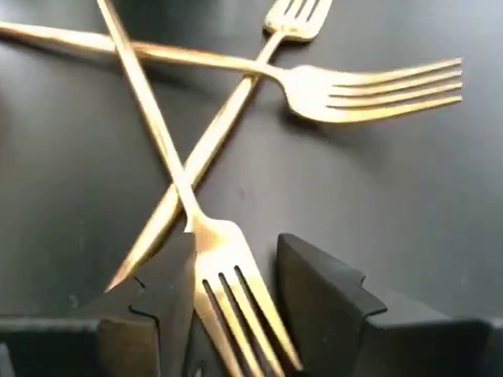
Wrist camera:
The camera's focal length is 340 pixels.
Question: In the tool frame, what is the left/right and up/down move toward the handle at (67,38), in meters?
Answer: left: 0.078; up: 0.067

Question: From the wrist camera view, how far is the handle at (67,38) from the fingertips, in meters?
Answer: 0.131

